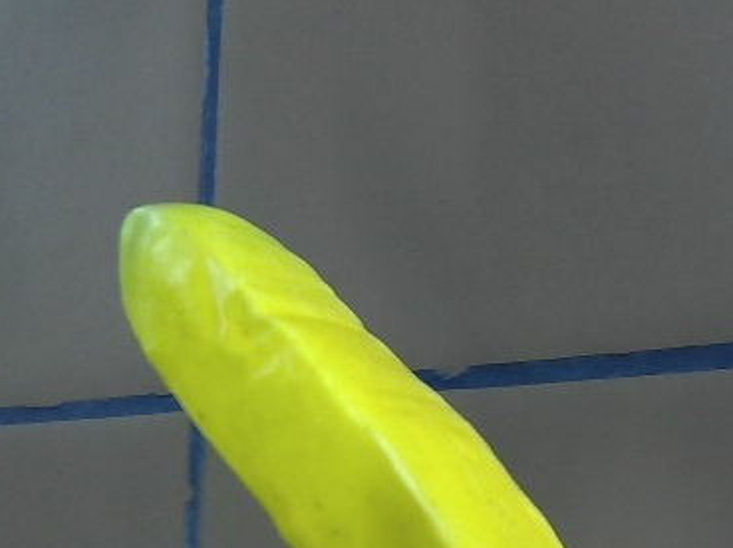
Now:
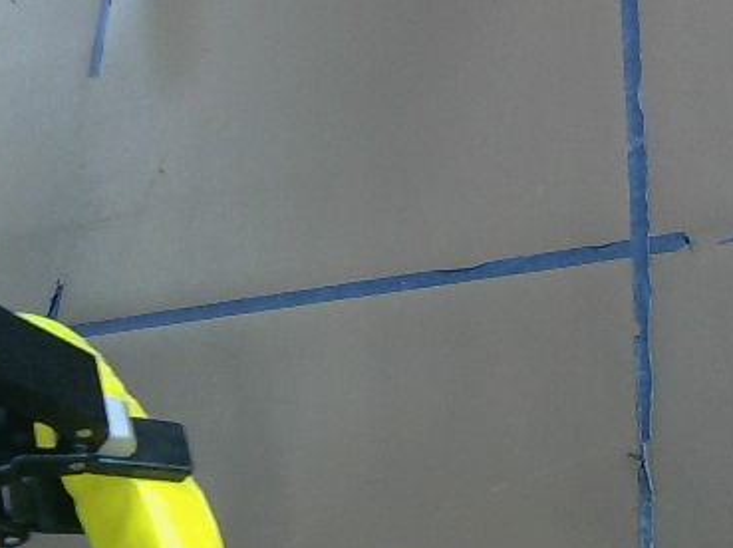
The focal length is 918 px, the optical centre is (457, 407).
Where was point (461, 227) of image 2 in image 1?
[46, 359]
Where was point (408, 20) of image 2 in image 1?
[15, 107]
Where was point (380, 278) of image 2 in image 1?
out of view
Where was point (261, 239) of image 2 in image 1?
out of view
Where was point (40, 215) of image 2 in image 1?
out of view
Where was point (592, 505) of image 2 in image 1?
out of view
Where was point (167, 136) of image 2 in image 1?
out of view
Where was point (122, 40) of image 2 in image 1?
out of view
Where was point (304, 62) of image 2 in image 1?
out of view
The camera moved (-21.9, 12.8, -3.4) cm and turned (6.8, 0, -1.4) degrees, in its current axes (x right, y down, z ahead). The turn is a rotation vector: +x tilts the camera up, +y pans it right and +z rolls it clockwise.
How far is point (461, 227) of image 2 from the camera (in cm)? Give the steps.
Same point in image 1: (46, 359)
Lens distortion: small
Without the rotation = (46, 359) rotated by (-6.8, 0, 1.4) degrees = (46, 458)
Disparity in x = 46 - 461 = -415 px
Pixels from centre = 46 - 457 = -411 px
Depth = (focal length * move right - pixels from centre * move ahead) / disparity = (918 * (-21.9) - (-411) * (-3.4)) / (-415) = (-20104.2 - 1397.4) / (-415) = -21501.6 / (-415) = 51.8 cm
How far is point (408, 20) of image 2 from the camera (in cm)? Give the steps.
Same point in image 1: (15, 107)
Lens distortion: small
Without the rotation = (15, 107) rotated by (-6.8, 0, 1.4) degrees = (35, 213)
Disparity in x = 35 - 408 = -373 px
Pixels from centre = 35 - 457 = -422 px
Depth = (focal length * move right - pixels from centre * move ahead) / disparity = (918 * (-21.9) - (-422) * (-3.4)) / (-373) = (-20104.2 - 1434.8) / (-373) = -21539 / (-373) = 57.7 cm
